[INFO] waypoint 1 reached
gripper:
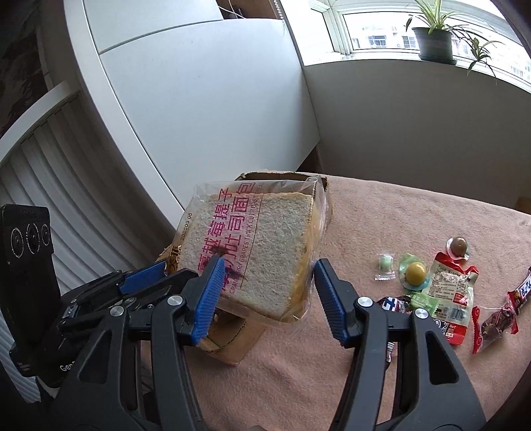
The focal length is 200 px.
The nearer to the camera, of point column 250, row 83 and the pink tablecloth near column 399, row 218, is the pink tablecloth near column 399, row 218.
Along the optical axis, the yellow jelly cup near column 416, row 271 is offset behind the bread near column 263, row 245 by 6.2 centimetres.
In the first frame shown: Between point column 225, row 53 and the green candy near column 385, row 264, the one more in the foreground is the green candy near column 385, row 264.
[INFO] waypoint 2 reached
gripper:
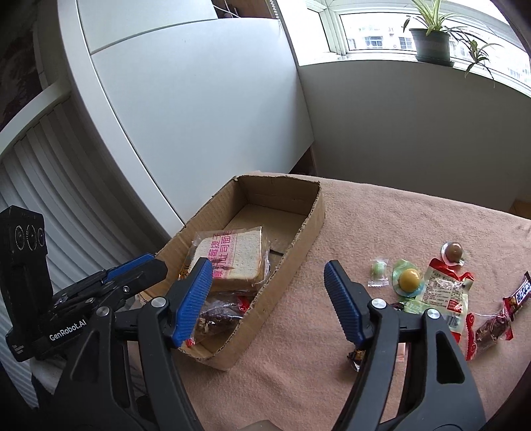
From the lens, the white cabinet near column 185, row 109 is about 33.1 centimetres away.
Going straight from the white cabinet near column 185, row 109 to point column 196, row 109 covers 2.6 centimetres.
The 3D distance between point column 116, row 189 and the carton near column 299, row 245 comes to 38.8 centimetres.
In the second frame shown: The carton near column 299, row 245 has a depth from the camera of 21.8 centimetres.
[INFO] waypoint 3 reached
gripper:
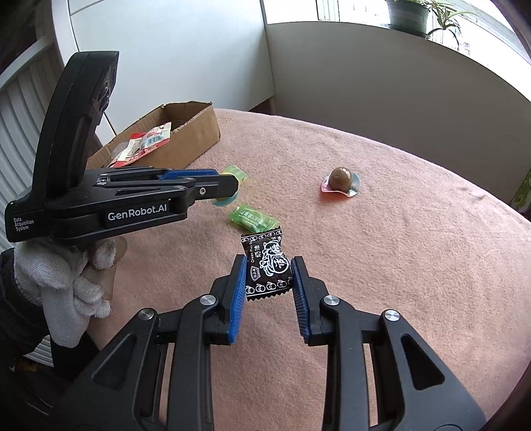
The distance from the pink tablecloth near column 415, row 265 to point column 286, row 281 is 12.7 centimetres.
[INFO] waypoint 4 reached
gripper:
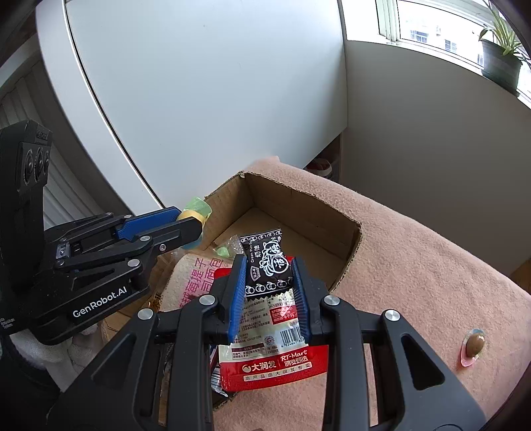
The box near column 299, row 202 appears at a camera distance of 21.8 centimetres.
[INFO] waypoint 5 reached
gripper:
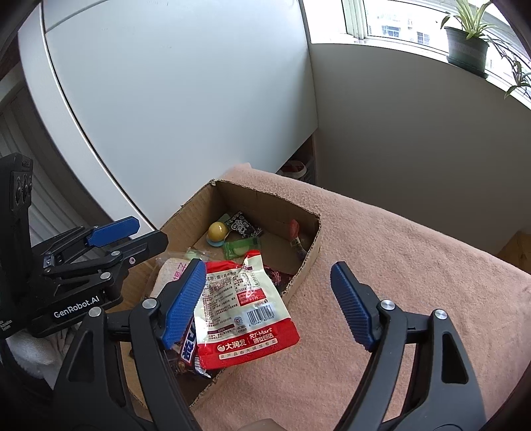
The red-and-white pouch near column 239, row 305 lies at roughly 14.3 centimetres from the camera.
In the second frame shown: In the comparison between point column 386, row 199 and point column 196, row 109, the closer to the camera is point column 386, row 199.
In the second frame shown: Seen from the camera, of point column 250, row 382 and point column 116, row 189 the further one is point column 116, row 189.
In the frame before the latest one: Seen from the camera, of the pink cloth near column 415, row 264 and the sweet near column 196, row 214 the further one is the pink cloth.
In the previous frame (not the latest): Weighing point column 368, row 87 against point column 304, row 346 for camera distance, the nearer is point column 304, row 346.
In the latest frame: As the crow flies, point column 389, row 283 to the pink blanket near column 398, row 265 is 2.7 centimetres.
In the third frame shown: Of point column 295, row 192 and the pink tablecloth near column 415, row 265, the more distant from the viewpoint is point column 295, row 192.
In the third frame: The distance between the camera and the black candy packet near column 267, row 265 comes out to 11.2 centimetres.
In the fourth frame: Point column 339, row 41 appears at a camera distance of 40.6 centimetres.
